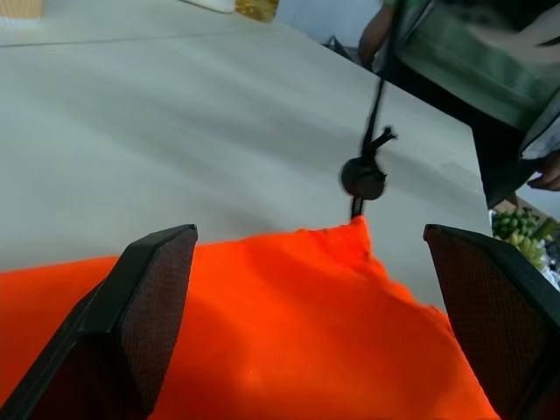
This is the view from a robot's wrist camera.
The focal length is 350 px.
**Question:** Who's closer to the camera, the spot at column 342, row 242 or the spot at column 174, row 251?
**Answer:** The spot at column 174, row 251

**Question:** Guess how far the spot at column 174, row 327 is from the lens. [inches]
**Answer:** 3.2 inches

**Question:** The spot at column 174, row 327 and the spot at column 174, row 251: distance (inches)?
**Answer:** 0.7 inches

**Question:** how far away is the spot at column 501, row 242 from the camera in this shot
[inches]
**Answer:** 3.1 inches

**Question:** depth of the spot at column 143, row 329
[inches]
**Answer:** 2.6 inches

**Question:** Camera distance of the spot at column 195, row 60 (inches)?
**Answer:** 13.6 inches

